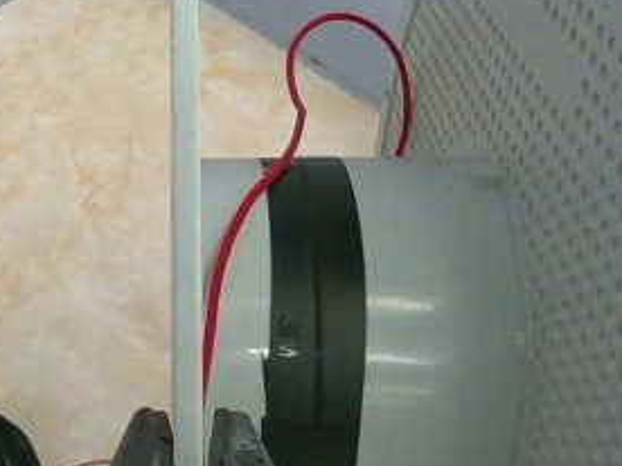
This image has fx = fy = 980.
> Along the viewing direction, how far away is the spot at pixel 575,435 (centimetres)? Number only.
15.8
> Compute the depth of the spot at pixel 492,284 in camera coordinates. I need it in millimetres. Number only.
182
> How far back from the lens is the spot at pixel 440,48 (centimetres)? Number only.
21.9
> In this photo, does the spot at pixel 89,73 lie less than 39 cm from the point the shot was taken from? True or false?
False
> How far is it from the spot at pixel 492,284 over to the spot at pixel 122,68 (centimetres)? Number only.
58.6
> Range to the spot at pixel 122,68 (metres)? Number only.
0.726
